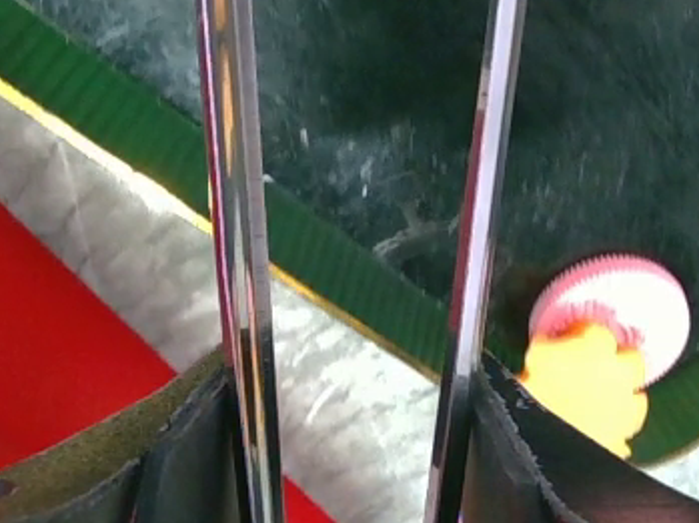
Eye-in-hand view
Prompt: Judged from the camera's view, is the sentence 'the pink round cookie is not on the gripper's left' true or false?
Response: True

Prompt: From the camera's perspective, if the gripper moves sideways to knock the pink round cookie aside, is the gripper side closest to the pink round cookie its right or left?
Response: Right

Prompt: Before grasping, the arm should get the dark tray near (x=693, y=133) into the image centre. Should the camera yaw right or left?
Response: Right

